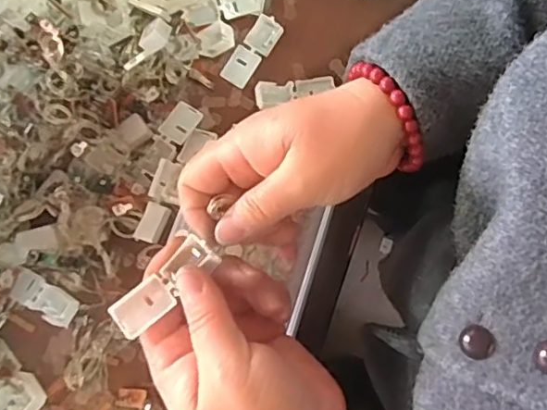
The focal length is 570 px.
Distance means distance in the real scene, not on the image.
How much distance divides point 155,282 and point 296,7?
9.17 inches

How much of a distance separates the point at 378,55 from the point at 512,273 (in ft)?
0.402

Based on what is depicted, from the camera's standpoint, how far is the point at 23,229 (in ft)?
1.318

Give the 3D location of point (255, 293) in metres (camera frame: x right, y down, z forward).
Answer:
(-0.007, 0.044, 0.295)

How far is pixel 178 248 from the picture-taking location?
0.304 meters

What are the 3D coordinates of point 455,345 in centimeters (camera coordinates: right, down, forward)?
(8.2, 6.3, 25.1)

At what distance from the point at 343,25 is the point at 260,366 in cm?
25.9

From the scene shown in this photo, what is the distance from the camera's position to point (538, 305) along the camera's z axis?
0.748ft

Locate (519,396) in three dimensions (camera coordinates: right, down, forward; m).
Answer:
(0.101, 0.078, 0.228)

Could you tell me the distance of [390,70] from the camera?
10.53 inches

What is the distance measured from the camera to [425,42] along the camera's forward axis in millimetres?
270

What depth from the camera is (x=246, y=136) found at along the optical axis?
0.919ft

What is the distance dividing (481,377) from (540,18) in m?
0.181

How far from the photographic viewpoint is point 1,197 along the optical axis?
0.387 meters

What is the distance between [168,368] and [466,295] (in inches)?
5.59

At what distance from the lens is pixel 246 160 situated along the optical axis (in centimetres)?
28.2

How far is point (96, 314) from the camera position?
1.311 feet
